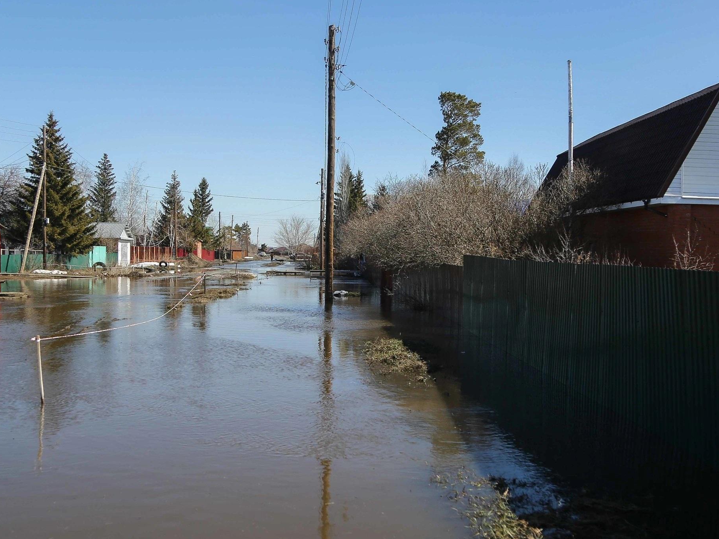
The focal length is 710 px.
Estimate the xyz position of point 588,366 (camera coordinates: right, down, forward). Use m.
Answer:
(3.09, 1.32, 9.61)

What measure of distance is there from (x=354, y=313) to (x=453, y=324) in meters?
4.24

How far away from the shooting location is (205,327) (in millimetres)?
17661

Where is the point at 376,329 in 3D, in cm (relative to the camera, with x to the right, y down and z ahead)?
(44, 155, 1828)

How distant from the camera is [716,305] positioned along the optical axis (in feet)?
20.6

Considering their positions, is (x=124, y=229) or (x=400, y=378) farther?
(x=124, y=229)

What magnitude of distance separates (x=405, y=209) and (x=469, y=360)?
15869mm

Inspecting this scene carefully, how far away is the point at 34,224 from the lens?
162 feet

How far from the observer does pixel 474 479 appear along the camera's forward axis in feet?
20.6

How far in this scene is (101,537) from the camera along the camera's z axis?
487 centimetres

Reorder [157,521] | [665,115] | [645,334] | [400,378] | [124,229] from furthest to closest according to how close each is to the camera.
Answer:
[124,229] > [665,115] > [400,378] > [645,334] > [157,521]

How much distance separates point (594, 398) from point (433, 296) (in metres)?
13.4

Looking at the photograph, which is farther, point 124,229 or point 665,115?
point 124,229

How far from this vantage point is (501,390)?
410 inches

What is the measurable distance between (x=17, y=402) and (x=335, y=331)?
30.5ft

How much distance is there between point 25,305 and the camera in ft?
75.3

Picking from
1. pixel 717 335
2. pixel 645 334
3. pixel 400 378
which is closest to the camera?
pixel 717 335

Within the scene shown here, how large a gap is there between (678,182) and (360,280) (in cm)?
2936

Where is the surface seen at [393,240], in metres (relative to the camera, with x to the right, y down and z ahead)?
(1.38, -1.18, 28.60)

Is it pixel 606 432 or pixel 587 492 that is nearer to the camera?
pixel 587 492

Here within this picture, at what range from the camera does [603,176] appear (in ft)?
66.6

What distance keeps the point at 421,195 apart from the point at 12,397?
19777mm

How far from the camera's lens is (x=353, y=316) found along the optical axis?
21.5 meters
